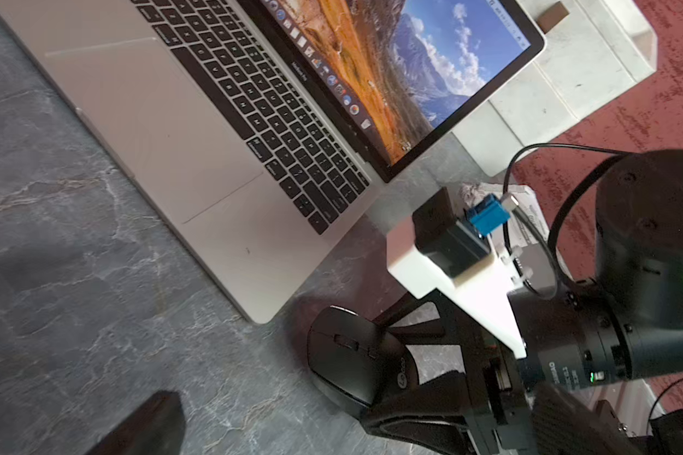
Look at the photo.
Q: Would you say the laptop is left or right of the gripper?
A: Left.
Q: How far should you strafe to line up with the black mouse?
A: Right by 0.4 centimetres.
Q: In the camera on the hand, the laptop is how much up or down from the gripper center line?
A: Up by 2.7 centimetres.
